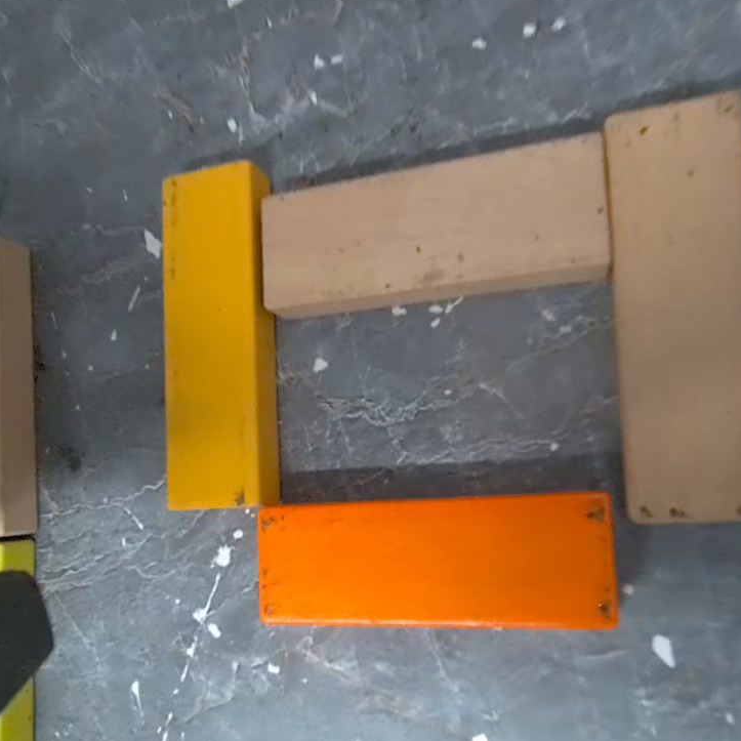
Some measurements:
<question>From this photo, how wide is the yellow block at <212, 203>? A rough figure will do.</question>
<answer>31 mm</answer>
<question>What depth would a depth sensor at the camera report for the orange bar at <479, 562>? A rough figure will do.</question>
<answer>167 mm</answer>
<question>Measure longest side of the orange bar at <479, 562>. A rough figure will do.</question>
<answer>89 mm</answer>
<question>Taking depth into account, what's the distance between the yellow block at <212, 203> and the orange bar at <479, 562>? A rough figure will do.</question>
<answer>118 mm</answer>
